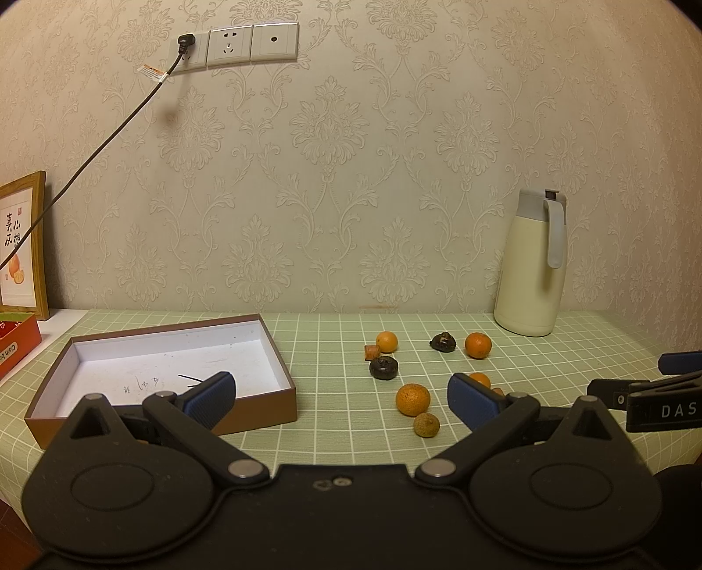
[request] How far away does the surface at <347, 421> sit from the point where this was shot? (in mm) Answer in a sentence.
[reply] The surface at <347, 421> is at a depth of 349 millimeters.
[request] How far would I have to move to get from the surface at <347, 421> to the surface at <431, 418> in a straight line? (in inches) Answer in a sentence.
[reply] The surface at <347, 421> and the surface at <431, 418> sit about 3.7 inches from each other.
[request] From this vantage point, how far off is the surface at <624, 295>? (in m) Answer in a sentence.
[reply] Measured from the camera, the surface at <624, 295> is 0.688 meters away.
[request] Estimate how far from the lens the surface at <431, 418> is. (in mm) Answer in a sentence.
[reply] Measured from the camera, the surface at <431, 418> is 318 millimeters away.
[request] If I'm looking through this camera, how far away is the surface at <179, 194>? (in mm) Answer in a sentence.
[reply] The distance from the camera to the surface at <179, 194> is 551 millimeters.
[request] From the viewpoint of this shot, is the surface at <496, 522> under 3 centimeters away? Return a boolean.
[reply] False
